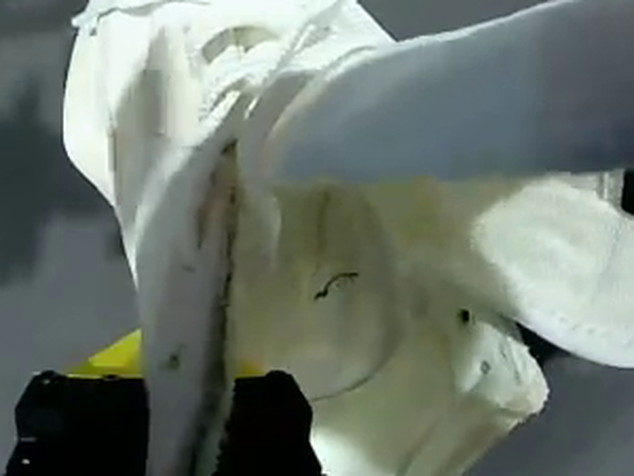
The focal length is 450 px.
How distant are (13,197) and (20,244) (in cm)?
2.9

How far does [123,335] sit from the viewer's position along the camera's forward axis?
24.0 centimetres

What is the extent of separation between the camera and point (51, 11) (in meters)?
0.218

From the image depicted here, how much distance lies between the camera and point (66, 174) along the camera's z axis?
22.8cm

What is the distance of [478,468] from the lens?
0.935 ft

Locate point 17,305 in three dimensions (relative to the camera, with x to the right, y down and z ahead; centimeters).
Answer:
(-17.8, 4.8, 22.8)

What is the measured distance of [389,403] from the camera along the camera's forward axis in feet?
0.612

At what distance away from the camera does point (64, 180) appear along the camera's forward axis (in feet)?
0.749

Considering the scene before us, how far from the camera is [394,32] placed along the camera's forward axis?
0.252 metres

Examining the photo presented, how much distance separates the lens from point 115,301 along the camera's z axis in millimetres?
238

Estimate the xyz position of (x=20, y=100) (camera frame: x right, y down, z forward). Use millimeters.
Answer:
(-178, -82, 219)

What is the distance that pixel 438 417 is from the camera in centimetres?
19.4

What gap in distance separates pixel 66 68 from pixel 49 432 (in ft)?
0.764

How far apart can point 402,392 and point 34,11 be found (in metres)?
0.302

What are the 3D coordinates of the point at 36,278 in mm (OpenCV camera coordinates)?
(-164, 29, 229)

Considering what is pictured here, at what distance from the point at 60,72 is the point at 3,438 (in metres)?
0.255
